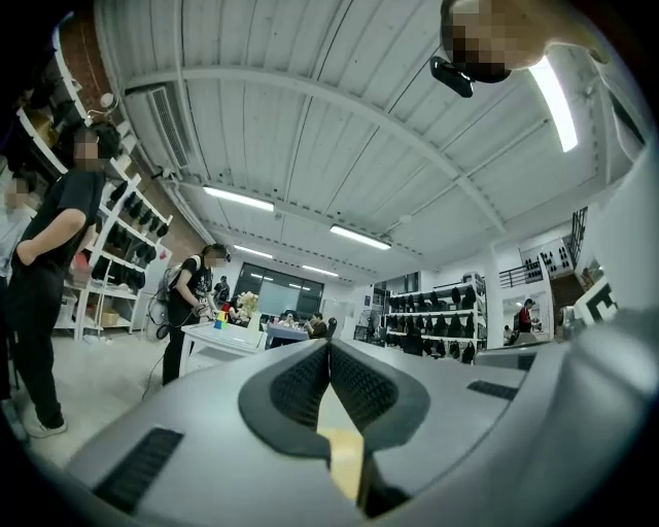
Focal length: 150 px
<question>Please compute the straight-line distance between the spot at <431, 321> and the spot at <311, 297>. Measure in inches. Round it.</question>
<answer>Best guess: 154 inches.</answer>
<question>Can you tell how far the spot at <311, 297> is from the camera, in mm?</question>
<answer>It's about 5483 millimetres away.</answer>
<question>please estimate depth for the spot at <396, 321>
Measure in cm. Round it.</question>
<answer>Depth: 322 centimetres.</answer>
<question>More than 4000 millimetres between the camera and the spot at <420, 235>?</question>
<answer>No.</answer>
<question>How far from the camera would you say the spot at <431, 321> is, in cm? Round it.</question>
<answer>It's 245 centimetres away.</answer>
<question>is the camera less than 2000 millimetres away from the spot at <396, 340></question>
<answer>No.</answer>
